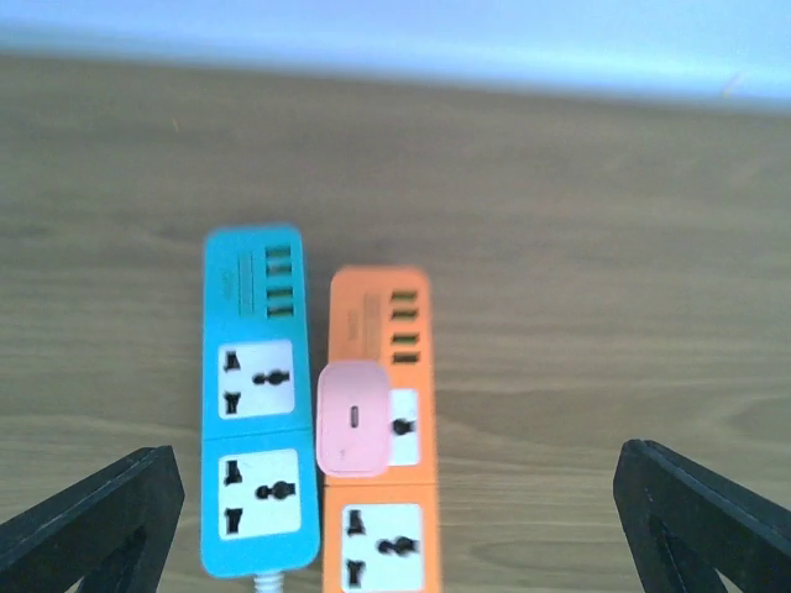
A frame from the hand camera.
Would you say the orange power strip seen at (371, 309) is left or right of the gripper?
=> left
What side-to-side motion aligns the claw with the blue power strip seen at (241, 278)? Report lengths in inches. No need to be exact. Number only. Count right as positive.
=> -3
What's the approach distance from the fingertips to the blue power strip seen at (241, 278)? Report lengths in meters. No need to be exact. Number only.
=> 0.15
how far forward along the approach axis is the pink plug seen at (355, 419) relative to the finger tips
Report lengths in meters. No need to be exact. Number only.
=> 0.07
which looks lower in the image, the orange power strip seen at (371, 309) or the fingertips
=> the fingertips
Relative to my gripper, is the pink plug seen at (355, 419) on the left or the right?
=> left
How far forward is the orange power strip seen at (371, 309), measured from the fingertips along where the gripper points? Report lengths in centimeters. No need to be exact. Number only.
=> 14
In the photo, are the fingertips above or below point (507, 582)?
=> above
